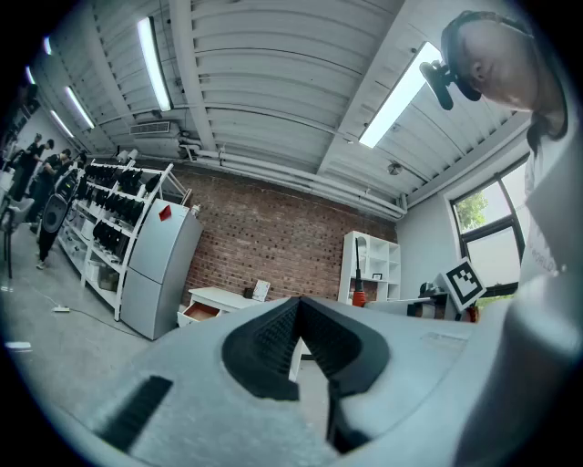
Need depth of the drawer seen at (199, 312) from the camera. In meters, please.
1.093
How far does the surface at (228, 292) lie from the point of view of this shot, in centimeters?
158.4
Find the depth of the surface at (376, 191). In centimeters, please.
241.5
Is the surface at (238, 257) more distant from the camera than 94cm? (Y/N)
Y
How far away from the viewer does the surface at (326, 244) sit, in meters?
2.122
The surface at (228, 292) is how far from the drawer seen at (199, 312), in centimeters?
50.1
